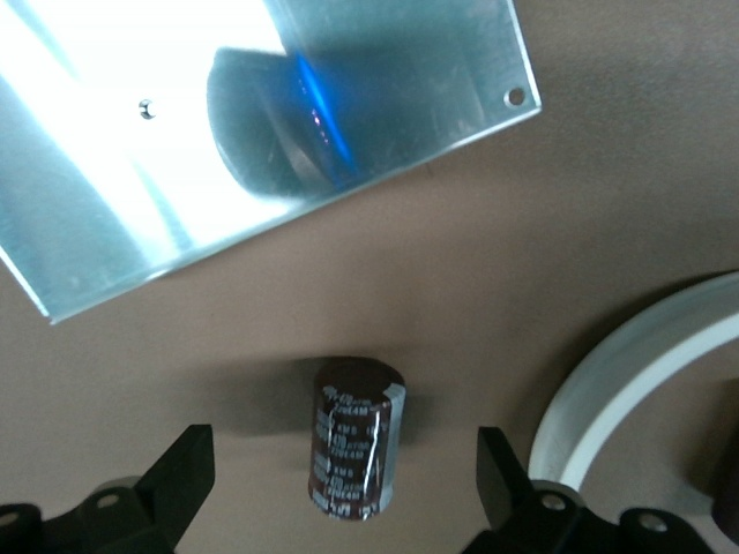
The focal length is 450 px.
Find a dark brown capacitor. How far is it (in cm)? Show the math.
Pixel: (352, 438)
Edges: (352, 519), (362, 358)
Size in the image = sqrt((362 - 352)^2 + (519 - 358)^2) = 161 px
True size ≈ 5.3 cm
Depth = focal length * true size / size in the image = 450 * 5.3 / 161 = 14.8 cm
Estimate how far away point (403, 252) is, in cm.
14.7
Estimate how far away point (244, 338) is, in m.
0.16
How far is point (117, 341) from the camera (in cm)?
15.6
